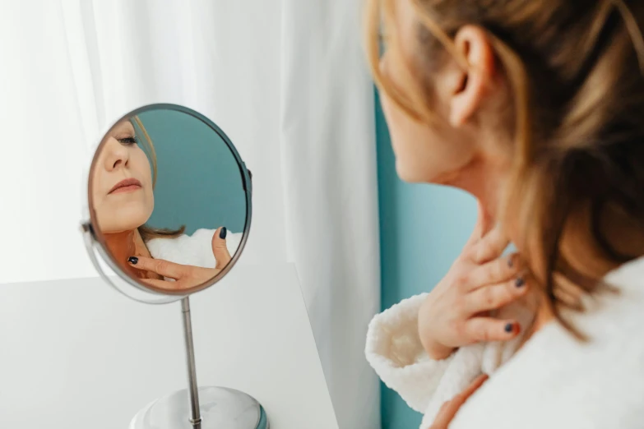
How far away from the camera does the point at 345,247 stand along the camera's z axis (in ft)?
3.55

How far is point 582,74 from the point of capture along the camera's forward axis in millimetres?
314

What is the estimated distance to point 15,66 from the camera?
102 cm

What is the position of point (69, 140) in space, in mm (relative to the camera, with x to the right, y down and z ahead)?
(-459, -134, 1067)

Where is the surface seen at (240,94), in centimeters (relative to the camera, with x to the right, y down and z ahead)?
(-14, -21, 102)

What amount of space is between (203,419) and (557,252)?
0.43 m

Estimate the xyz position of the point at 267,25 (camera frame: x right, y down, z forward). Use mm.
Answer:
(-91, -317, 982)

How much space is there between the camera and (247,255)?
43.6 inches

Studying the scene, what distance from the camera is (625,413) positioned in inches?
12.2

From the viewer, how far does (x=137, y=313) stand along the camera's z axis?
83cm

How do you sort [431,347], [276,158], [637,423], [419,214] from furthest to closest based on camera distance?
1. [276,158]
2. [419,214]
3. [431,347]
4. [637,423]

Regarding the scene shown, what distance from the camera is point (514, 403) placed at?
367mm

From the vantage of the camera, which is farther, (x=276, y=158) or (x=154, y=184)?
(x=276, y=158)

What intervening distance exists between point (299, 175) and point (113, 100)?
35 cm

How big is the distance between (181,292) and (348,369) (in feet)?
2.16

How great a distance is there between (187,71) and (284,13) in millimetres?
214

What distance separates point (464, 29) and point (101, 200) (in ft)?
1.11

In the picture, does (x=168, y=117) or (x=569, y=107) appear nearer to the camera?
(x=569, y=107)

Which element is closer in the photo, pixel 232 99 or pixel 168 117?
pixel 168 117

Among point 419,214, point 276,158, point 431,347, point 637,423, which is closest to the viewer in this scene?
point 637,423

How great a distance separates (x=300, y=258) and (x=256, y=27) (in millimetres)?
407

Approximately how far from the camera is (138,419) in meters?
0.63

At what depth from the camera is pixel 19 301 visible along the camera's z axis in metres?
0.87
